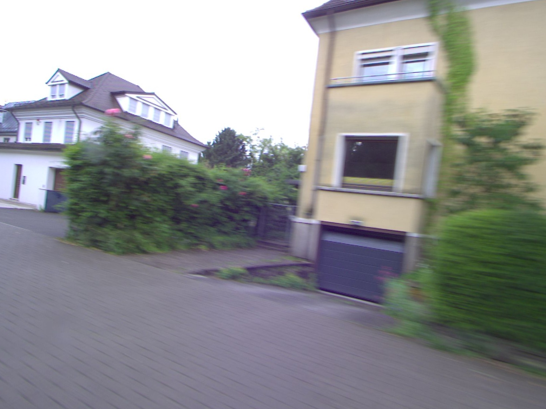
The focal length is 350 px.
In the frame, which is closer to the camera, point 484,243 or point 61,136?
point 484,243

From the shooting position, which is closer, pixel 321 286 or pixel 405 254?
pixel 405 254

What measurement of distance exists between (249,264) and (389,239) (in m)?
3.98

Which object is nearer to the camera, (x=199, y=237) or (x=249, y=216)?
(x=199, y=237)

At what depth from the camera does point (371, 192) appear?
9.54 metres

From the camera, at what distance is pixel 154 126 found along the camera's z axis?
2601 centimetres

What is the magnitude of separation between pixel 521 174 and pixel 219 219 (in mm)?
8320

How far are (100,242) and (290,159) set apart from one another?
2729cm

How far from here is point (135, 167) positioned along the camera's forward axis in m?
7.71

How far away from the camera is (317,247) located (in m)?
10.2

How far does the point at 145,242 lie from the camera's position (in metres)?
8.26

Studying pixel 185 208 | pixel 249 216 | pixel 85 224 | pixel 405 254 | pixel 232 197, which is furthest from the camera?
pixel 249 216

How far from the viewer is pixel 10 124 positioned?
32.3 meters

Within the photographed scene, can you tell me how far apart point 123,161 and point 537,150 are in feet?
30.7

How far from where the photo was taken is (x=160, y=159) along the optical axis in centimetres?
947

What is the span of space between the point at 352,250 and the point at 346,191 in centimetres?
162

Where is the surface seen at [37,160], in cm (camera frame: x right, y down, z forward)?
(-1429, -256, 2063)

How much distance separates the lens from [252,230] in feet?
43.8

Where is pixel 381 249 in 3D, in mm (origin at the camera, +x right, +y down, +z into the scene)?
(2952, 1204, 9576)

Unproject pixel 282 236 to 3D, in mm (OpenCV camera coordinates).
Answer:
(400, 1357, 15246)

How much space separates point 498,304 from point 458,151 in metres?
7.01

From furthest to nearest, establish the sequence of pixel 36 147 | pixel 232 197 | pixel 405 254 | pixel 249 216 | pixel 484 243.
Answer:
pixel 36 147
pixel 249 216
pixel 232 197
pixel 405 254
pixel 484 243

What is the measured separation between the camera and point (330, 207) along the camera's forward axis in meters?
10.1
